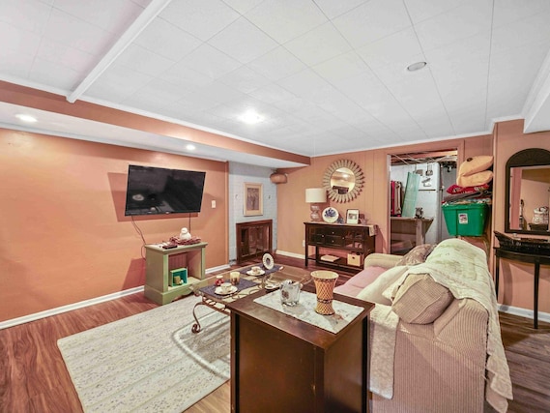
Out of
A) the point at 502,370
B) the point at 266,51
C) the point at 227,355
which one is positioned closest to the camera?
the point at 502,370

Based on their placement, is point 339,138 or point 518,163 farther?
point 339,138

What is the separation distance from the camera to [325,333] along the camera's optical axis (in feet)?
3.27

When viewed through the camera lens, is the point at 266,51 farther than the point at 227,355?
No

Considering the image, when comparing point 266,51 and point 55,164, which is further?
point 55,164

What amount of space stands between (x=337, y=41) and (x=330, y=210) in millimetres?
3536

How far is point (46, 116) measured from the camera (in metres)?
2.21

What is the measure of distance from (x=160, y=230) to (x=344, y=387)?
3.40 m

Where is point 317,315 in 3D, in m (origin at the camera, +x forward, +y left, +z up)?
(1.15, -0.20, -0.51)

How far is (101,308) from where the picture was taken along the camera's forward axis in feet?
9.79

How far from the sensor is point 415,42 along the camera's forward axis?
153 centimetres

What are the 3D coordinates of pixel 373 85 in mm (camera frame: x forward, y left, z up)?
(2104, -842, 1032)

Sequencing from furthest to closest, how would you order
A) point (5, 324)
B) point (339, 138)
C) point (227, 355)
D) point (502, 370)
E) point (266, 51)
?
point (339, 138) → point (5, 324) → point (227, 355) → point (266, 51) → point (502, 370)

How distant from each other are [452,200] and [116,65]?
4.12 metres

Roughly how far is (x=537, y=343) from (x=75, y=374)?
3.99 m

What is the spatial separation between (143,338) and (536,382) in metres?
3.25

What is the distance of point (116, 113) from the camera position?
2464 mm

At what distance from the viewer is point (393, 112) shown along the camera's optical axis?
2.74 meters

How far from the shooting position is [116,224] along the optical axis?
330 cm

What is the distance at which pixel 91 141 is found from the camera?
3.06 m

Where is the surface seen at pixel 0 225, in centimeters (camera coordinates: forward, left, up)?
(247, 283, -20)

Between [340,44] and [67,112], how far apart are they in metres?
2.38

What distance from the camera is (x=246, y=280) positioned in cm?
263
